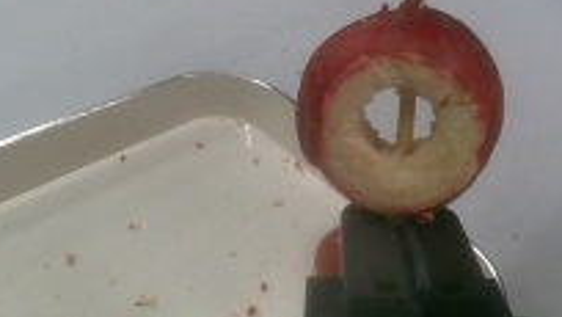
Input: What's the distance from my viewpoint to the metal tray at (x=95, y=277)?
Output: approximately 0.184 m
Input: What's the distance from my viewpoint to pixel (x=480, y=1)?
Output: approximately 0.368 m
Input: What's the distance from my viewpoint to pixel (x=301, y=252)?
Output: approximately 0.202 m
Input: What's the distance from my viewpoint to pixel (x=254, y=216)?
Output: approximately 0.211 m
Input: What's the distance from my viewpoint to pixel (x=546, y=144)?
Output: approximately 0.274 m
